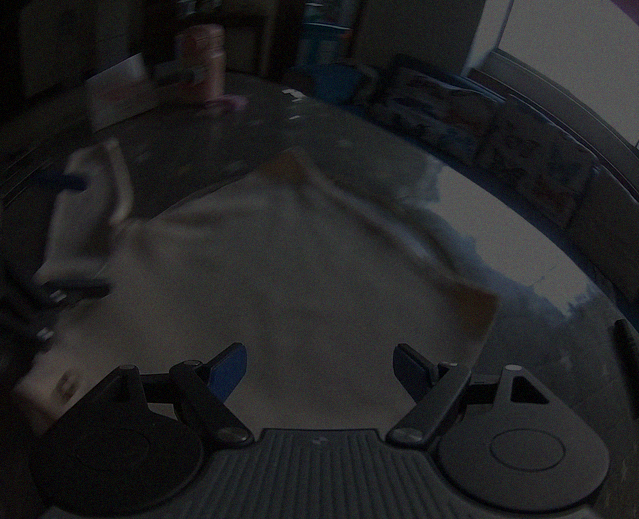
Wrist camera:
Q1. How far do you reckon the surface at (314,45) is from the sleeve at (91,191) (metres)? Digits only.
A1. 3.338

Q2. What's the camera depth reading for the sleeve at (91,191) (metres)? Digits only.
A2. 0.249

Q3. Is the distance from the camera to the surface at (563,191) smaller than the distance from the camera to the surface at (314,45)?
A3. Yes.

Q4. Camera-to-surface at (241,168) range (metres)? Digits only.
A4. 0.318

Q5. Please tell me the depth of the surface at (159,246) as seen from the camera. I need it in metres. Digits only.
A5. 0.219

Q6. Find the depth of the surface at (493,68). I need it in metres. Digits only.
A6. 1.533

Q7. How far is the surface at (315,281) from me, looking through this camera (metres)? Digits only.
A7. 0.236

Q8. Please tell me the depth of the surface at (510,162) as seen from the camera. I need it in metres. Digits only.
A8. 1.211

